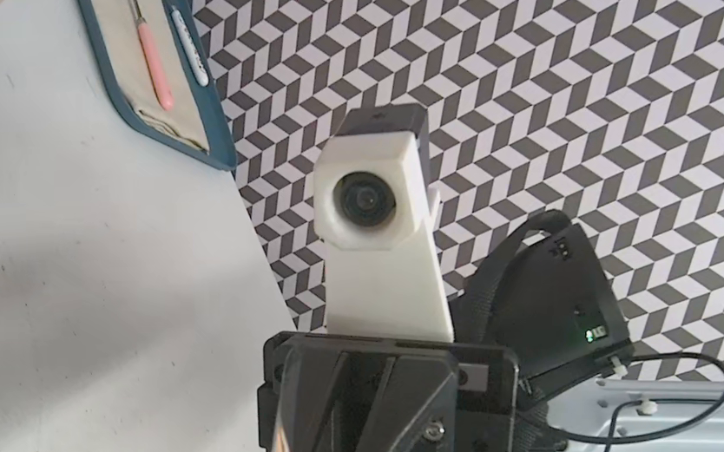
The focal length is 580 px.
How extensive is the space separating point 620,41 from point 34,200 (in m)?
0.610

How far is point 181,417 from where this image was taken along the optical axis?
16.40 inches

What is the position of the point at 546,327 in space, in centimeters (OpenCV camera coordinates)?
(8.0, 4.5, 28.2)

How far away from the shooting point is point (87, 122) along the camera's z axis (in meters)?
0.464

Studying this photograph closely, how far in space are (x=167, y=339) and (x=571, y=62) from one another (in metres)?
0.520

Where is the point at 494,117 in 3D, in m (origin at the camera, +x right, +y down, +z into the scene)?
(0.141, -0.106, 0.742)

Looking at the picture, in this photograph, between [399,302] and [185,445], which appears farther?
[185,445]

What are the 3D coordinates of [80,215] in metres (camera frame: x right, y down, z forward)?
(-0.204, -0.008, 0.402)

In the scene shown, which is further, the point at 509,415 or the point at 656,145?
the point at 656,145

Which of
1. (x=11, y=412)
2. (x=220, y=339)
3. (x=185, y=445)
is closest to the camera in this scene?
(x=11, y=412)

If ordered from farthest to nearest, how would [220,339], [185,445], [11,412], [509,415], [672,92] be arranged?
1. [672,92]
2. [220,339]
3. [185,445]
4. [11,412]
5. [509,415]

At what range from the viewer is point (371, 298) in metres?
0.229

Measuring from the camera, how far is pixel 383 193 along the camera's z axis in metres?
0.209

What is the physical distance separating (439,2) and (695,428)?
52.1 centimetres

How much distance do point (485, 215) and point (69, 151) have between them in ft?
1.606

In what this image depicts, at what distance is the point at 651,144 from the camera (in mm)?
727

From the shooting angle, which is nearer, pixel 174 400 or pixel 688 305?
pixel 174 400

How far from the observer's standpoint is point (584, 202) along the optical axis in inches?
29.16

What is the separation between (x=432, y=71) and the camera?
74.4cm

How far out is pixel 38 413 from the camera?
0.942 feet

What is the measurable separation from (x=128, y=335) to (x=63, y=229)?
8.4 centimetres

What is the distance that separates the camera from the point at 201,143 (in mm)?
632
